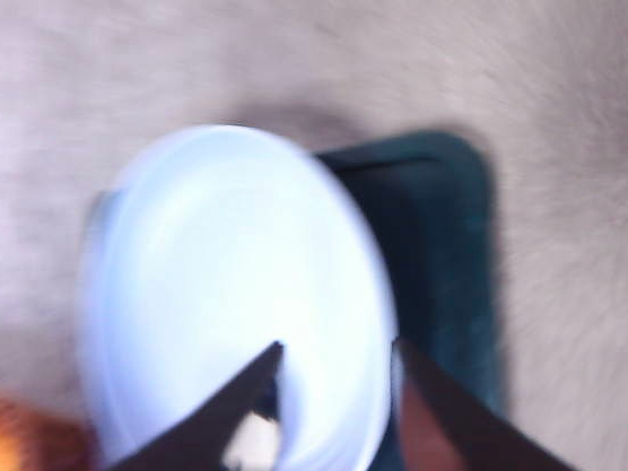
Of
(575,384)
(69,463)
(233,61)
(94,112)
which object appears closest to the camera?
(575,384)

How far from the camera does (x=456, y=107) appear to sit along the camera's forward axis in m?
0.207

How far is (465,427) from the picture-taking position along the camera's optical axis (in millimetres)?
82

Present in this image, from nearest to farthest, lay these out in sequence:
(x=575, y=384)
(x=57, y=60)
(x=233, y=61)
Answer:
(x=575, y=384) < (x=233, y=61) < (x=57, y=60)

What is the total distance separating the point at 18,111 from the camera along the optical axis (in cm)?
42.4

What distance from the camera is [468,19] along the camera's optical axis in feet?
0.672

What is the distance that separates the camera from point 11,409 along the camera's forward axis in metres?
0.312

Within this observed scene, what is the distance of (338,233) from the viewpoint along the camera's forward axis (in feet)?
0.692

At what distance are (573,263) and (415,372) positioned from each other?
106 millimetres

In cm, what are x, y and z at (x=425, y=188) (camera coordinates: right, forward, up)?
(4.6, 21.0, 2.0)

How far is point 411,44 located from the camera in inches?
8.63

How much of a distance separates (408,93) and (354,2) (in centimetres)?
5.4

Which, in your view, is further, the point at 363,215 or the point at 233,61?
the point at 233,61

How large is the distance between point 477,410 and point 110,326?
260 millimetres

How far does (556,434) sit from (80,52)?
37.6cm

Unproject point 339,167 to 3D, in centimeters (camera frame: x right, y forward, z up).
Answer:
(1.2, 23.4, 3.1)

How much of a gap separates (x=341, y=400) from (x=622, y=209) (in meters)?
0.136

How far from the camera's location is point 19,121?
42.2 cm

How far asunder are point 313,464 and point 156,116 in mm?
220

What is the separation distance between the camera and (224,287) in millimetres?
272

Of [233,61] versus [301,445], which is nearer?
[301,445]

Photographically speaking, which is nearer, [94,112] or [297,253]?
[297,253]

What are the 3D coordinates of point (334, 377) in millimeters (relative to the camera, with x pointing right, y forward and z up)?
(9, 230, -64)
